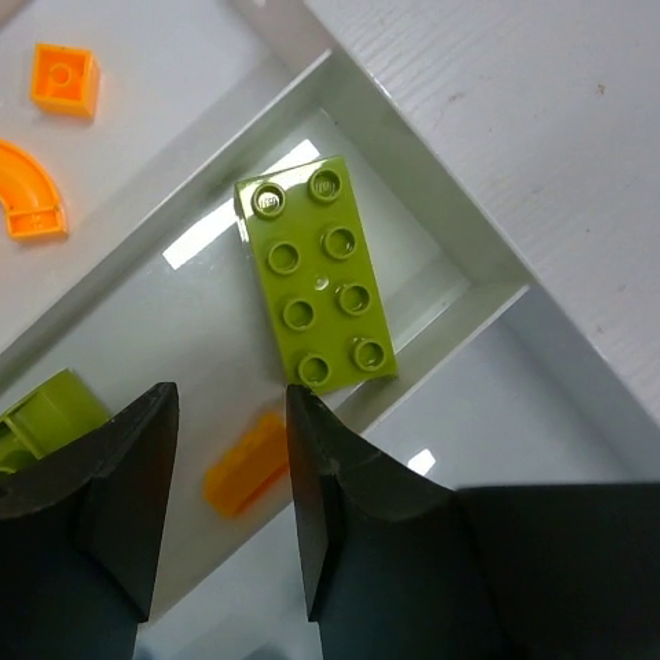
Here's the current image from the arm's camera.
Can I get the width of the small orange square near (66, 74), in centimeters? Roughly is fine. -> 2cm
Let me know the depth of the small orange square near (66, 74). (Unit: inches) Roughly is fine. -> 6in
